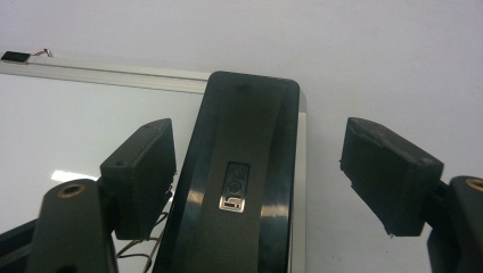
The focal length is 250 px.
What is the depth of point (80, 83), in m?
0.169
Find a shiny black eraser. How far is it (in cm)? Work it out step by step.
Pixel: (242, 175)
Edges: (181, 171), (293, 179)
Apparent size = √((293 − 181)² + (179 − 171)²) = 112 px
Real size ≈ 4.9 cm
Depth = focal length × real size ÷ apparent size = 250 × 4.9 ÷ 112 = 10.9 cm
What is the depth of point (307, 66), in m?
0.191
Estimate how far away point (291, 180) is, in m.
0.109
